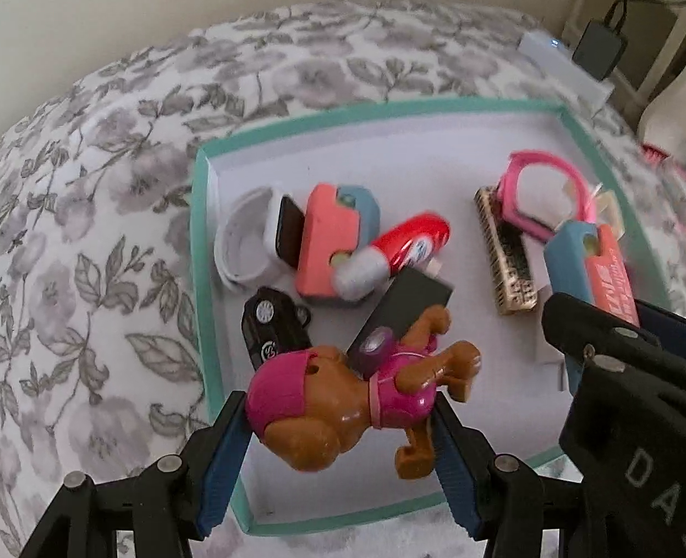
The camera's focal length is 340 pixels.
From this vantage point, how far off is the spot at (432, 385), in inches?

4.0 in

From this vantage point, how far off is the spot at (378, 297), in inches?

7.3 in

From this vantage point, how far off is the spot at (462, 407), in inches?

6.6 in

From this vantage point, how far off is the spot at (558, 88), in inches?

10.8 in

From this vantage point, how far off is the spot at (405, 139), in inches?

9.2 in

